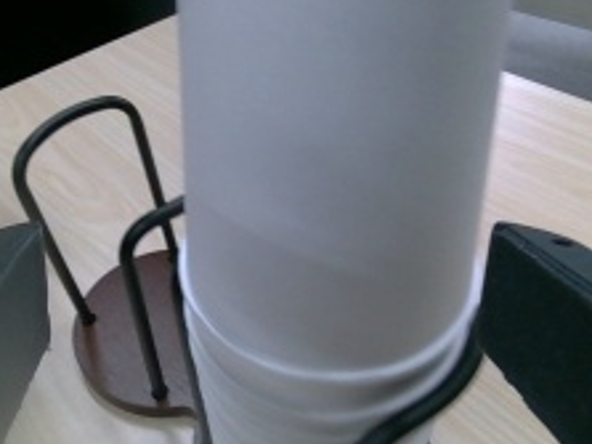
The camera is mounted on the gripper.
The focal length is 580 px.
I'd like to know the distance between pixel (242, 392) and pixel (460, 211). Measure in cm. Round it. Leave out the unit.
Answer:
8
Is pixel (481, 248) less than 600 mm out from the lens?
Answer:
yes
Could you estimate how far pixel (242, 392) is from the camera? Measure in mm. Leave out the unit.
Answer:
160
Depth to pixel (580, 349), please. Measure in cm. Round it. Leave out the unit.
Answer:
8
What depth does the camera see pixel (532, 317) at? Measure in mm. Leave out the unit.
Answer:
91
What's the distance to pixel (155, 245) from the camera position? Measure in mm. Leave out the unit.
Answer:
369
